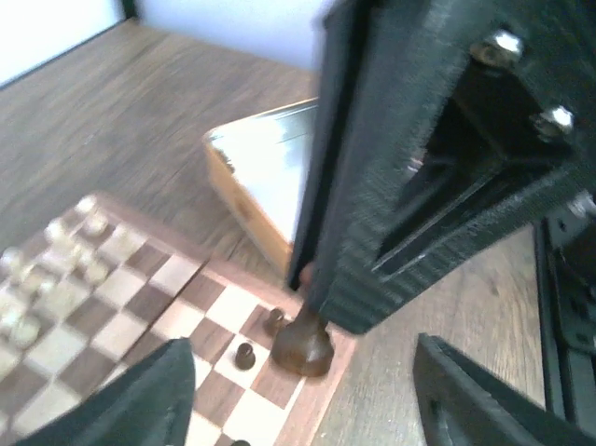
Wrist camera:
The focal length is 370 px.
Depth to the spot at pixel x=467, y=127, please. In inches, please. about 4.1 in
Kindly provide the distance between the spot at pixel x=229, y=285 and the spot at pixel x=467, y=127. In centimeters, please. about 24.4 cm
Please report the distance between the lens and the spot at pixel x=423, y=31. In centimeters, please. about 6.2 cm
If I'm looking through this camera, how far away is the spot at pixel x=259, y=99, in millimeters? about 538 mm
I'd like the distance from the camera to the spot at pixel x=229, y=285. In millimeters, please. about 309 mm
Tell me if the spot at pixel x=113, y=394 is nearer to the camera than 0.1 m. yes
